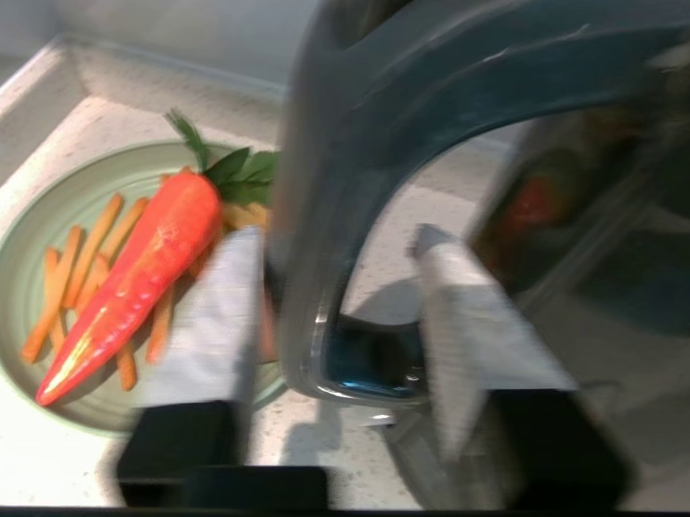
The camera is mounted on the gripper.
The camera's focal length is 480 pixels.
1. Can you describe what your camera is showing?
My gripper's fingers are around a dark, glossy handle above a speckled pale surface, with a green plate of carrot sticks and a shiny red-orange carrot on the left.
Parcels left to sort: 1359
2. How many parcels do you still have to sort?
1359 parcels
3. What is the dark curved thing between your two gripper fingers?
A glossy dark handle
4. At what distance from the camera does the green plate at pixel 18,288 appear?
10.4 inches
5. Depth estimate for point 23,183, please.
12.8 inches
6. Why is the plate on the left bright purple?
The plate isn't purple; it's a pale green.
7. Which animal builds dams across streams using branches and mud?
The beaver
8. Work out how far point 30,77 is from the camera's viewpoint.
12.9 inches
